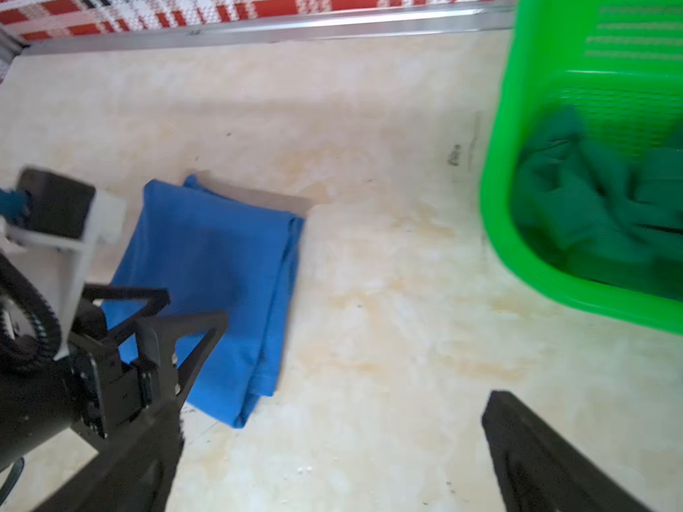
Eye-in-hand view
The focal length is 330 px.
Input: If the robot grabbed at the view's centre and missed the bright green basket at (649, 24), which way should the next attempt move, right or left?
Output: Right.
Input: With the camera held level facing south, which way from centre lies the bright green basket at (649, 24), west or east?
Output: West.
